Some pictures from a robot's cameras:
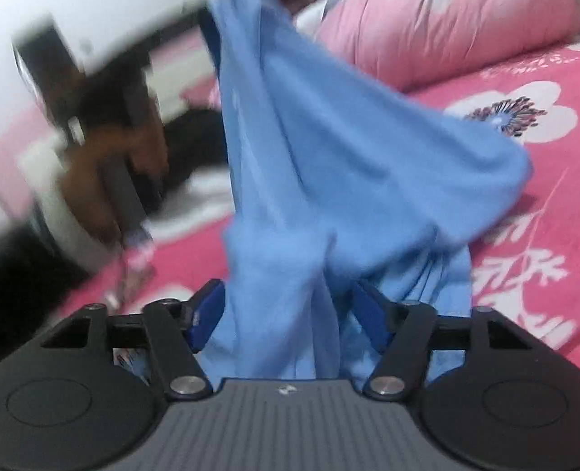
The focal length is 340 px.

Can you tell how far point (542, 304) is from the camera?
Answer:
156 mm
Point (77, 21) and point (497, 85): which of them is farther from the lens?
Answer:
point (77, 21)
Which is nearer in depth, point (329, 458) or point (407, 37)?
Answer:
point (329, 458)
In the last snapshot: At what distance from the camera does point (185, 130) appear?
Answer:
600 mm
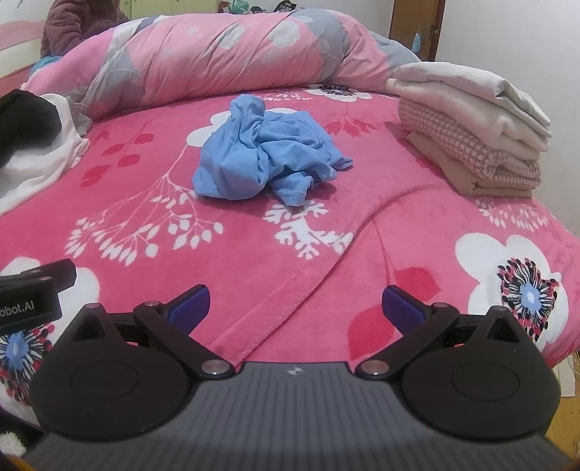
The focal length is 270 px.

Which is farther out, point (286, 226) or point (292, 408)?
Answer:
point (286, 226)
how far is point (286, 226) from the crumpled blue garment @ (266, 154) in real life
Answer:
91 mm
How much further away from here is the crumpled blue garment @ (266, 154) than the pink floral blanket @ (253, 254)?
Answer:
52 mm
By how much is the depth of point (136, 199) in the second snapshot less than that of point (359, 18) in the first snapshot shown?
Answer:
252 mm
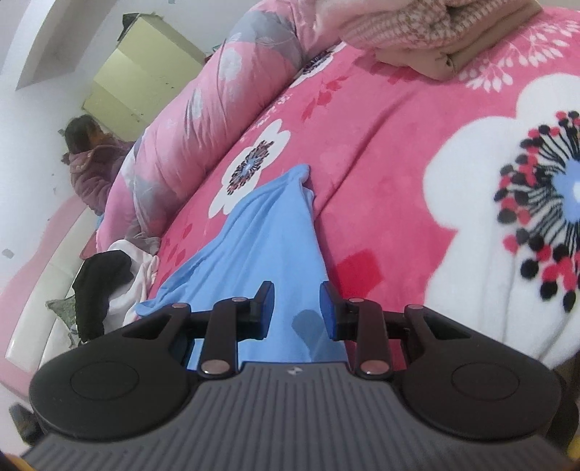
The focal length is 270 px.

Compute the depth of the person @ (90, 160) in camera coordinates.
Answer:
926 mm
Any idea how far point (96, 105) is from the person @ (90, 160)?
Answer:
1599 mm
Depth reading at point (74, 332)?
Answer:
601 mm
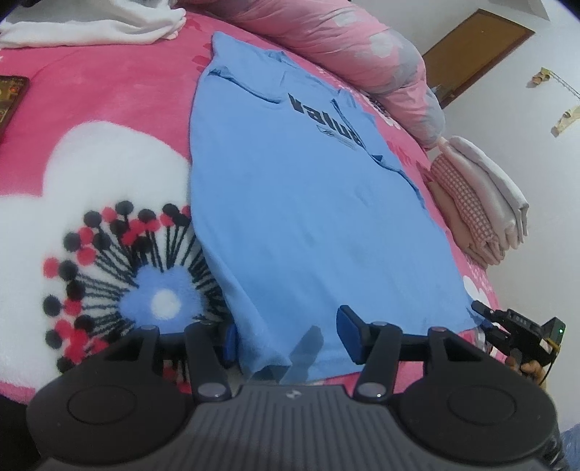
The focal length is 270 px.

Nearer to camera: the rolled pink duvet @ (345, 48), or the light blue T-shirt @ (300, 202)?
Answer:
the light blue T-shirt
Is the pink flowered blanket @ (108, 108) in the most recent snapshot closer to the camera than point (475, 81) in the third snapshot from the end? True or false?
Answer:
true
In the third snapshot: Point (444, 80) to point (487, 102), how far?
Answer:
91 mm
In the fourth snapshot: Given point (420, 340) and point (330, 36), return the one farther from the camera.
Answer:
point (330, 36)
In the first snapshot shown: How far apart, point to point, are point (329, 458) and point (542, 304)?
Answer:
182 mm
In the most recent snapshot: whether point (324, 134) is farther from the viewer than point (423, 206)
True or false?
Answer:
false
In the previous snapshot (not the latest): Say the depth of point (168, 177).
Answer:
739 mm
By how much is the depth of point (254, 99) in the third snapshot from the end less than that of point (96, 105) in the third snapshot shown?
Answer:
1493 mm
